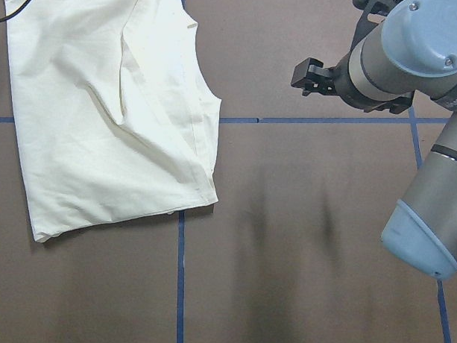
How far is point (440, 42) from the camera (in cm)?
42.8
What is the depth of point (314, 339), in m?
0.77
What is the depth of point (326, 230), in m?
0.83
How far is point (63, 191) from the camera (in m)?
0.83
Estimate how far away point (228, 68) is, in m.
0.94
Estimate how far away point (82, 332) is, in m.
0.77
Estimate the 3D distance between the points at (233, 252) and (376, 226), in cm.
23.1
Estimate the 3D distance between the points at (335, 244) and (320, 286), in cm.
7.4
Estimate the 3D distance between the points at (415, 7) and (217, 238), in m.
0.48
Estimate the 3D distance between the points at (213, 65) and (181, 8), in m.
0.14
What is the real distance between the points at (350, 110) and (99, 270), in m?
0.50
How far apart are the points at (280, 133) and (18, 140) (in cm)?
44.4
